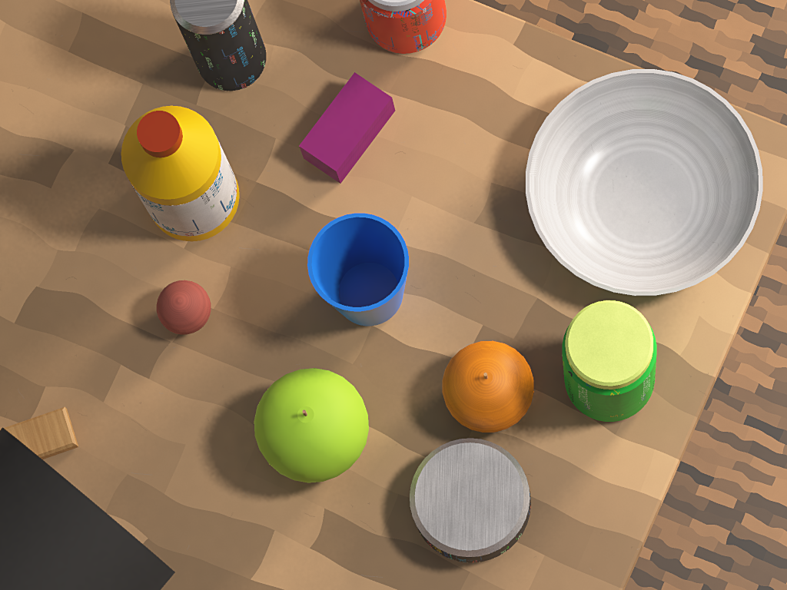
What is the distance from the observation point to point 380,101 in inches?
77.97

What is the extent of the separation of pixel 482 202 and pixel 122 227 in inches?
10.56

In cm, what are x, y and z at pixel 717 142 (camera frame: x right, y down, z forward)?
(23.6, -11.1, 196.5)

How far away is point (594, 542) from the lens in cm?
191.9

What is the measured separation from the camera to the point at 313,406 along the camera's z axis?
6.179 feet

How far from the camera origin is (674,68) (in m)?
2.953

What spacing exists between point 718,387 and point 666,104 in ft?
3.057

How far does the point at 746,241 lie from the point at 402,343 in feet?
0.859

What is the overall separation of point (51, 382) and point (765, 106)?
1.189 m

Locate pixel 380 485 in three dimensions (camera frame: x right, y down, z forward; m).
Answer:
(-0.009, 0.137, 1.942)

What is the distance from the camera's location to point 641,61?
2.959 meters

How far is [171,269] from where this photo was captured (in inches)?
78.52

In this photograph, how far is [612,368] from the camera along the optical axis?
1831mm

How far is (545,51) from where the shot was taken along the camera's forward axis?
6.605 feet
